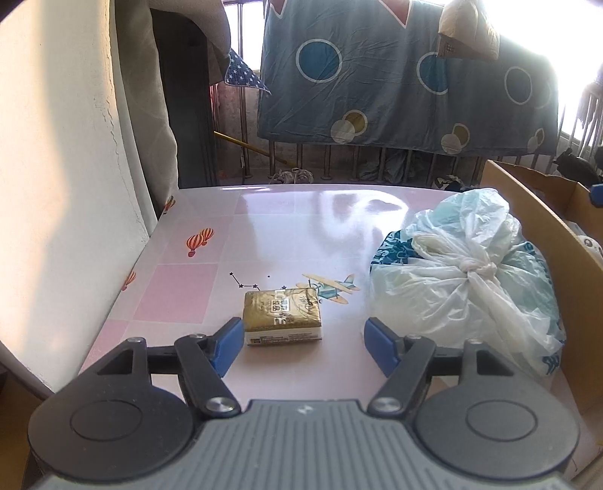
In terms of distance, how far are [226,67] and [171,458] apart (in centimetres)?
71.0

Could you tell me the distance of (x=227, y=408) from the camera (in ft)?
0.189

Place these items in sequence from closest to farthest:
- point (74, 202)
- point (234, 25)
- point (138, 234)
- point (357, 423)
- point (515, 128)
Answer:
point (357, 423)
point (74, 202)
point (138, 234)
point (234, 25)
point (515, 128)

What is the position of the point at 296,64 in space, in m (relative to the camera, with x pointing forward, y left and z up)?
(1.063, 0.038, 0.873)

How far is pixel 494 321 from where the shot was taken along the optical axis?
7.06 inches

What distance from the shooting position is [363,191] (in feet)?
1.594

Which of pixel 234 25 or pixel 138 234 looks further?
pixel 234 25

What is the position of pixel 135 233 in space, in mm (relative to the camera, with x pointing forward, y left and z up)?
(357, 246, 34)

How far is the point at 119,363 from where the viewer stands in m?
0.074

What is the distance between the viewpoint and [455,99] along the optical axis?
3.544 feet

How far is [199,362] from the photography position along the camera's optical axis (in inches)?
3.09

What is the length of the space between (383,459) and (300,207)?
1.386ft

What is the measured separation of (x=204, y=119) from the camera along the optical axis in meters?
0.678

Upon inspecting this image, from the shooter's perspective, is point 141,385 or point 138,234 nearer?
point 141,385

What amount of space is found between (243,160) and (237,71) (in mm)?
772

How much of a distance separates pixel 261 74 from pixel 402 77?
65.7 cm

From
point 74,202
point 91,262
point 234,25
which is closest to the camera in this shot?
point 74,202

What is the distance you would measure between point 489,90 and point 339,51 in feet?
2.593

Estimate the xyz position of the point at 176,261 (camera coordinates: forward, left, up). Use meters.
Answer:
(0.356, 0.175, -0.006)

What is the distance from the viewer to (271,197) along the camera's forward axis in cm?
47.1

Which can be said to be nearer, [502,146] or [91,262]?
[91,262]

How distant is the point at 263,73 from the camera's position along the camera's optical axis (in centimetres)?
108.7

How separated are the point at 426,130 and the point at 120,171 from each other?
53.27 inches
